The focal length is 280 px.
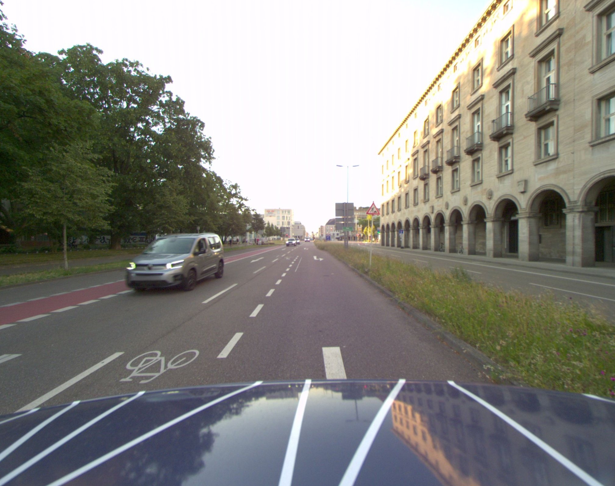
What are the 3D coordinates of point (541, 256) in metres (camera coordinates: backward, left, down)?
(-21.85, -18.43, 1.10)

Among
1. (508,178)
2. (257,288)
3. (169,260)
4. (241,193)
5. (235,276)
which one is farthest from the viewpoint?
(241,193)

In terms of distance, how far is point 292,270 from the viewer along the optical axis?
47.8ft

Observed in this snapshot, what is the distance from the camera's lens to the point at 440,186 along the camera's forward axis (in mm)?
32219

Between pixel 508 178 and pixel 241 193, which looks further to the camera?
pixel 241 193

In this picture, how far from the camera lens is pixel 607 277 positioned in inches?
481

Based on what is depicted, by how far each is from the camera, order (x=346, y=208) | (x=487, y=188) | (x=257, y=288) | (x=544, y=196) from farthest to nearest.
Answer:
(x=346, y=208)
(x=487, y=188)
(x=544, y=196)
(x=257, y=288)

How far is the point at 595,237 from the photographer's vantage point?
589 inches

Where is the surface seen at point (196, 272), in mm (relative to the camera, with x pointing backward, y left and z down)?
(-8955, 3589, 947)

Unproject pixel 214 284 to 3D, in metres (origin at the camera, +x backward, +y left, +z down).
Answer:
(-10.61, 3.57, 1.58)

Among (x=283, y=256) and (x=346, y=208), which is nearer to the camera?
(x=283, y=256)

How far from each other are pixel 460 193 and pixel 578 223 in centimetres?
1272

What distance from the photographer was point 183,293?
8.47 meters

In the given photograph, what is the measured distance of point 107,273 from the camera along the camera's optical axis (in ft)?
48.4

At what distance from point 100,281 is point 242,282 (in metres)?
6.63

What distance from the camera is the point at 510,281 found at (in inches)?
444

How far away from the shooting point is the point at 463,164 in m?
26.7

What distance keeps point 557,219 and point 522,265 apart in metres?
6.82

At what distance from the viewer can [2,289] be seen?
991cm

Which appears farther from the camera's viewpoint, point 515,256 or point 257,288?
point 515,256

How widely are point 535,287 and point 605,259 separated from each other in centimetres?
1332

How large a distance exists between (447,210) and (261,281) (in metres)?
26.0

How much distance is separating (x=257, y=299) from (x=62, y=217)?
497 inches
